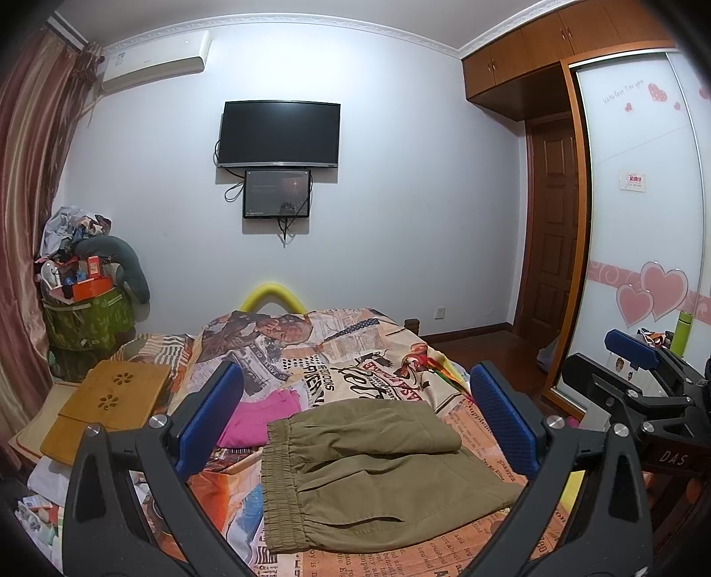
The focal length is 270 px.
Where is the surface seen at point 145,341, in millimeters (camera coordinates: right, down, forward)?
(-911, 239, 902)

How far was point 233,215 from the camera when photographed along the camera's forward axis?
1502mm

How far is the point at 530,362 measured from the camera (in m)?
1.77

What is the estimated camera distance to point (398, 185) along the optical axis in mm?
1767

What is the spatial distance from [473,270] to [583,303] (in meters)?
1.10

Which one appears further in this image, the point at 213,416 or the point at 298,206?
the point at 298,206

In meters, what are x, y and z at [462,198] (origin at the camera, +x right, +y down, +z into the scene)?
(0.821, -0.691, 1.944)

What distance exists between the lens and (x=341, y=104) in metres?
1.51

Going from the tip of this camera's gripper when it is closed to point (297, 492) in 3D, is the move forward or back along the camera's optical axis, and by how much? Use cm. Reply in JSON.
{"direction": "forward", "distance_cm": 16.4}

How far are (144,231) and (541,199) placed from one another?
304.4 cm

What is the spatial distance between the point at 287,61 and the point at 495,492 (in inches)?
86.68

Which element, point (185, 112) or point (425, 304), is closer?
point (185, 112)

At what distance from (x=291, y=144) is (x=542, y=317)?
2.35 meters

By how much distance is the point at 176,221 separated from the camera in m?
1.39

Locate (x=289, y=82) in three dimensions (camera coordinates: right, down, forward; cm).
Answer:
(-44.2, -132.9, 137.1)

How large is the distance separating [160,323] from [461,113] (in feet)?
9.00

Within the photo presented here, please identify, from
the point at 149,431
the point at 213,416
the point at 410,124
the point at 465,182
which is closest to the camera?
the point at 149,431

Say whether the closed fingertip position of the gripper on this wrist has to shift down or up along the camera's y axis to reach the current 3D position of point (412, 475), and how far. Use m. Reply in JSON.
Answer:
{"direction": "down", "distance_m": 0.270}

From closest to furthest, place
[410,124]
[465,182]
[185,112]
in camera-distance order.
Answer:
[185,112]
[410,124]
[465,182]

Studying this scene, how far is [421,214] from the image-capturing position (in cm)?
186.7

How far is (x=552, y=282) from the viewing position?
187.6cm

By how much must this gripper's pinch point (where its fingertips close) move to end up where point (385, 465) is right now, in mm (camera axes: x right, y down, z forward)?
(47, 259, 245)

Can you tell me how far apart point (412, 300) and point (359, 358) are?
1.25 meters

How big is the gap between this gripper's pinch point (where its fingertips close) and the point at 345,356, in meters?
0.75

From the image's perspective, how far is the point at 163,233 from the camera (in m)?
1.37

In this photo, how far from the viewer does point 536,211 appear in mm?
1976
